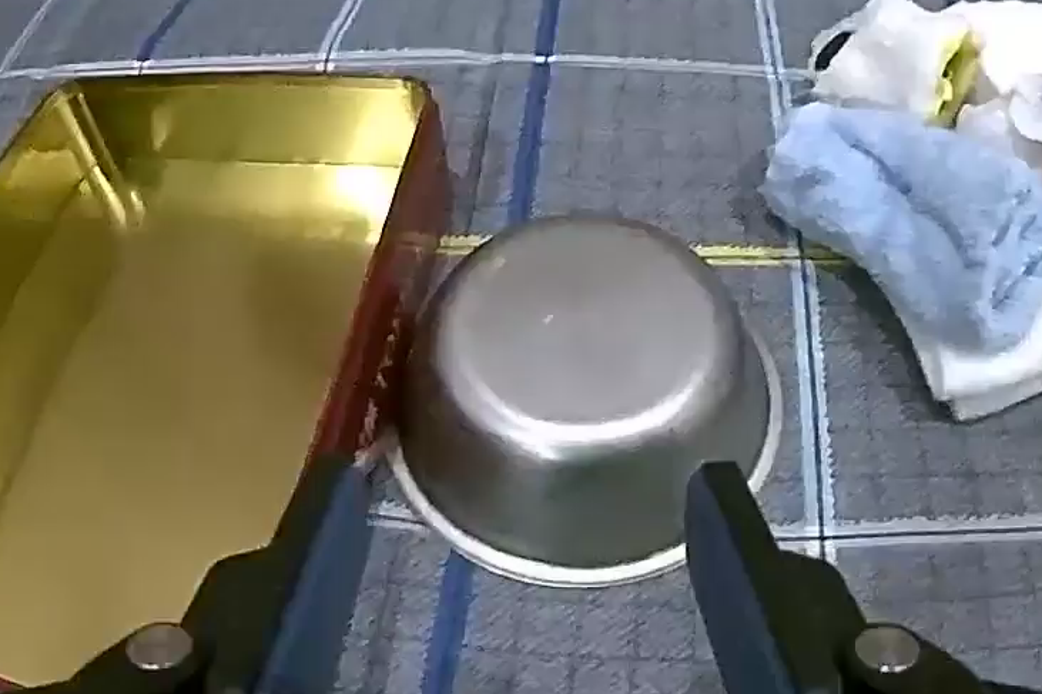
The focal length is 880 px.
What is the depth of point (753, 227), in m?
0.321
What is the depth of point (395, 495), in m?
0.259
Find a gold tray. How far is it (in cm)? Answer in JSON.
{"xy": [167, 305], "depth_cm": 31.3}
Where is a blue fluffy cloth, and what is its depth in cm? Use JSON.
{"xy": [951, 221], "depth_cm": 25.3}
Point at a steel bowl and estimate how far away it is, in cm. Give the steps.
Location: (587, 364)
Edge pixels: (444, 536), (713, 271)
Apparent span = sqrt((713 - 444)**2 + (536 - 271)**2) = 378 px
True span ~ 11.3 cm
Distance from the camera = focal length * true span / apparent span = 880 * 11.3 / 378 = 26.3 cm
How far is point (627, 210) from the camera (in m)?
0.332
